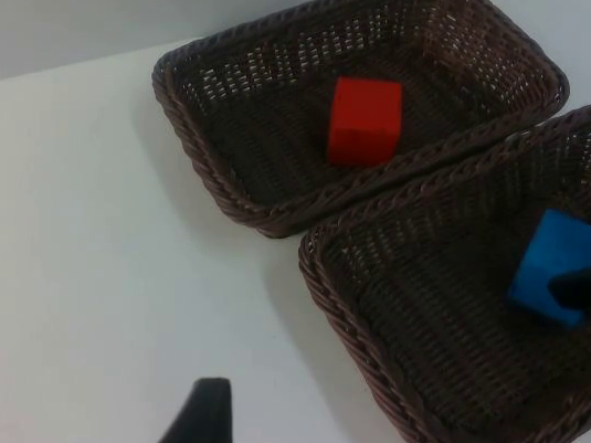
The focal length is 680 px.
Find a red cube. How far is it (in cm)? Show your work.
Pixel: (363, 122)
Edge pixels: (329, 119), (401, 126)
Size in pixels = sqrt((401 - 329)^2 + (126 - 119)^2) = 72 px
Physical size: about 5.3 cm
Depth = focal length * physical size / size in pixels = 680 * 5.3 / 72 = 50.1 cm
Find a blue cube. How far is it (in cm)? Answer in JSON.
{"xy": [544, 281], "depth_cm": 44.6}
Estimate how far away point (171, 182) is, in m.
0.569
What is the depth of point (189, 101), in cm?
56.2
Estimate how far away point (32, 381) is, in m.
0.475
